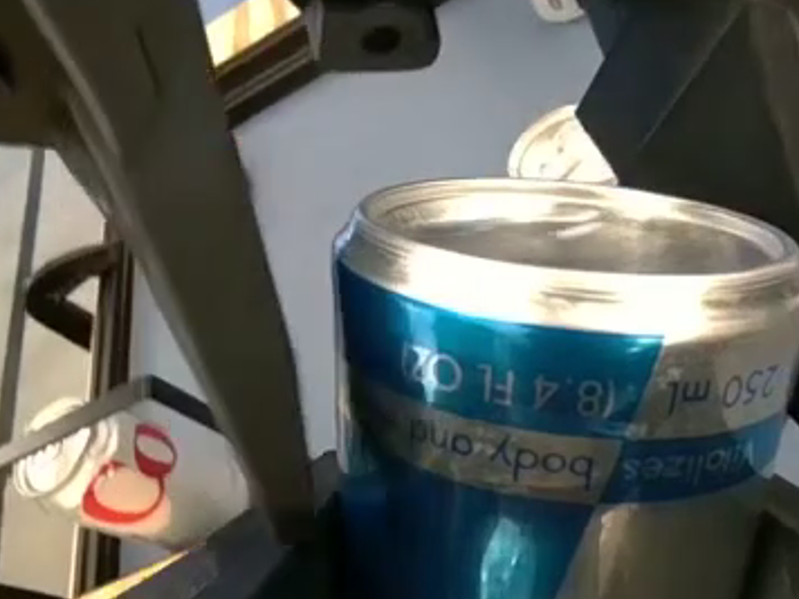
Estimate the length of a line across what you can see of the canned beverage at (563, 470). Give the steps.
Real size ≈ 4.7 cm
Edge pixels: (344, 470), (768, 470)
Apparent size = 768 - 344 = 424 px
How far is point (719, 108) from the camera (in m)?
0.108
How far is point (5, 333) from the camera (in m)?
2.245
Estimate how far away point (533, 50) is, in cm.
54.6
